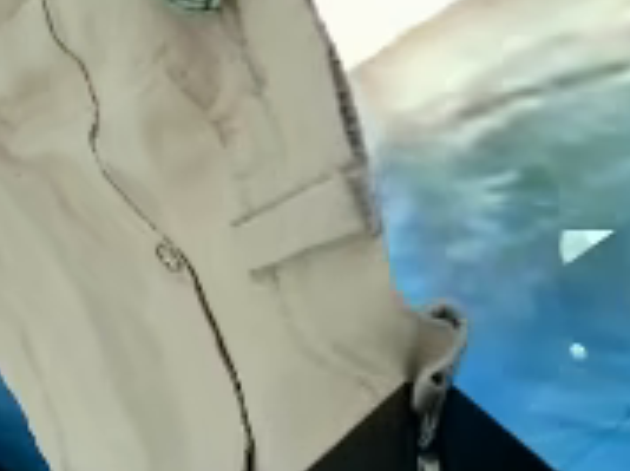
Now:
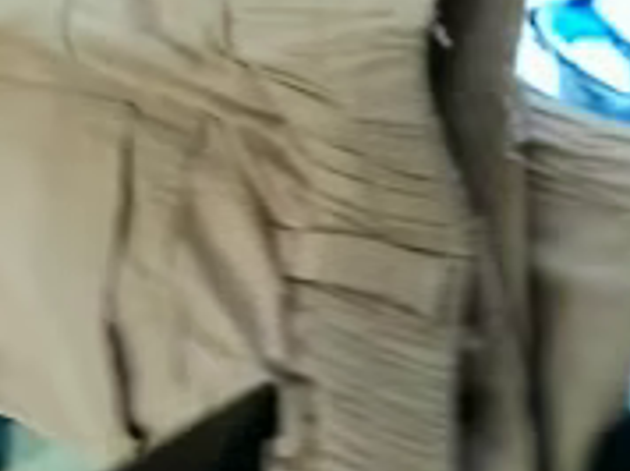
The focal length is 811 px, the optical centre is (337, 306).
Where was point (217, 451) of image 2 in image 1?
on the gripper
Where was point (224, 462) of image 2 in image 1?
on the gripper
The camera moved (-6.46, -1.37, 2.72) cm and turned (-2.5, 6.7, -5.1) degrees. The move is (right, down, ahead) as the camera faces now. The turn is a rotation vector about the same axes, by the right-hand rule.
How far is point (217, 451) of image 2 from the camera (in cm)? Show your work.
Match in image 1: it moves with the camera, so can't triangulate
Estimated depth ≈ 13.0 cm
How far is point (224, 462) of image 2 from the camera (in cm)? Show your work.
Match in image 1: it moves with the camera, so can't triangulate
Estimated depth ≈ 13.0 cm
